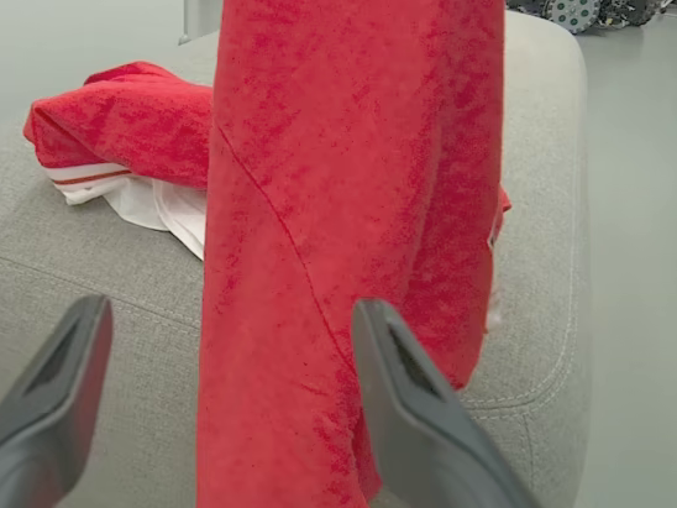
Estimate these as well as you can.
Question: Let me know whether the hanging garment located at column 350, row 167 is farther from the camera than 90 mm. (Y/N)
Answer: Y.

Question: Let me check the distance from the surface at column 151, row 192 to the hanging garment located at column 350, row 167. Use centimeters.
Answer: Roughly 23.3 cm.

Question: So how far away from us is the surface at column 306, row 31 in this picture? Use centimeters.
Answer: Roughly 19.1 cm.

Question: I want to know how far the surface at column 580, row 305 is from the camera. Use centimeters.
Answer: Roughly 40.0 cm.

